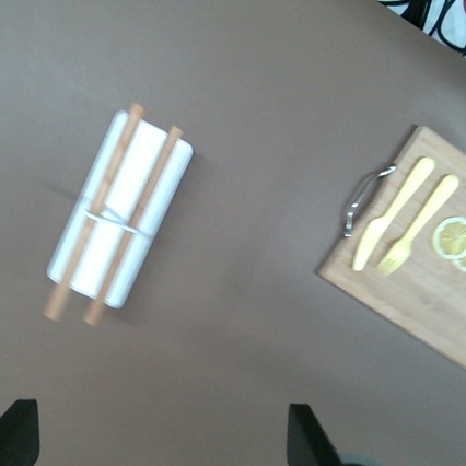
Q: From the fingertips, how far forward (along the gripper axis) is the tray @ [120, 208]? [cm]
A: Roughly 40.2 cm.
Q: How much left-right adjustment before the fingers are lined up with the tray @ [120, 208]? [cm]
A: Something like 8.2 cm to the left.
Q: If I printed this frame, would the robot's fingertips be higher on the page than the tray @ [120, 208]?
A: No.
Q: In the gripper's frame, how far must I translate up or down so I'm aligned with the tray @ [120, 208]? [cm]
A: Shift 10.4 cm up.
